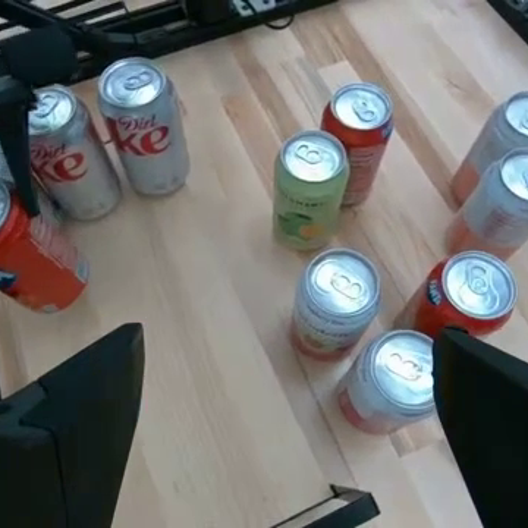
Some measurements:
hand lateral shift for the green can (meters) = right 0.041
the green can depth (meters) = 0.401
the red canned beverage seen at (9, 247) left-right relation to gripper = left
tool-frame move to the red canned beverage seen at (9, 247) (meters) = left 0.173, down 0.044, forward 0.206
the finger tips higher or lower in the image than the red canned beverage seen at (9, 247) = lower
